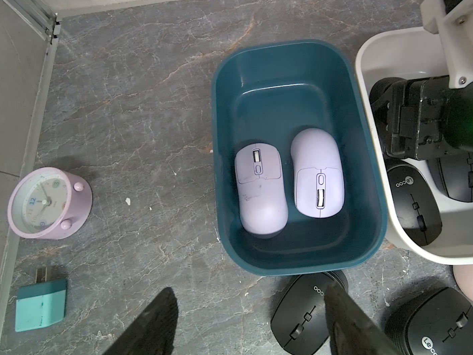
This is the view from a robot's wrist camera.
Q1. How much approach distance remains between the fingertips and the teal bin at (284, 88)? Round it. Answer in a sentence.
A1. Along where the gripper points, the separation between its tips and the teal bin at (284, 88) is 28 centimetres.

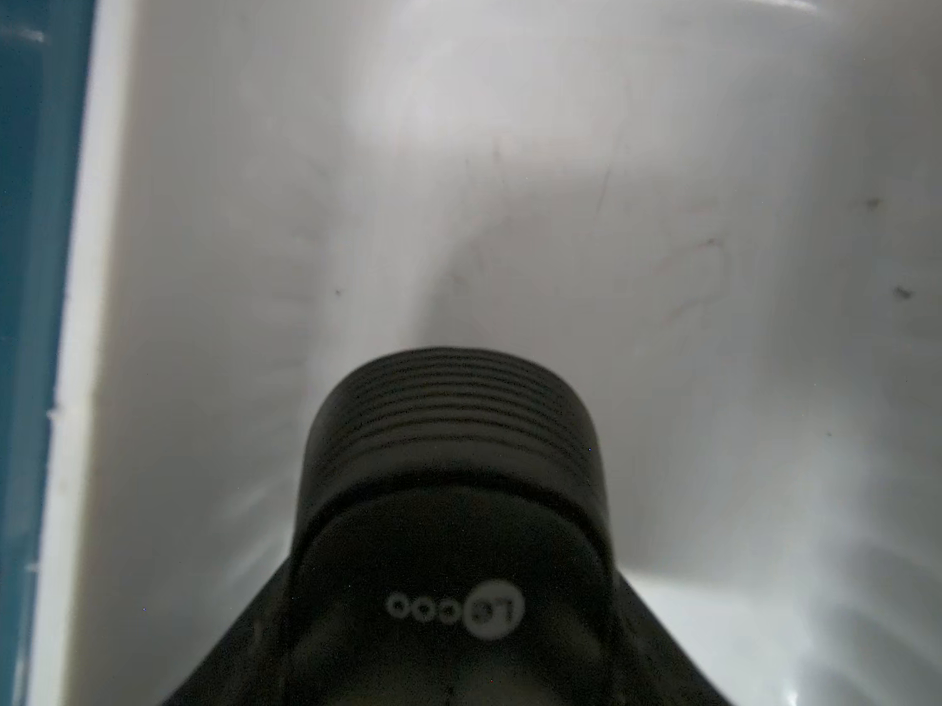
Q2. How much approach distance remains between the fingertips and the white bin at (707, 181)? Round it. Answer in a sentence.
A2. Along where the gripper points, the separation between its tips and the white bin at (707, 181) is 4 centimetres.

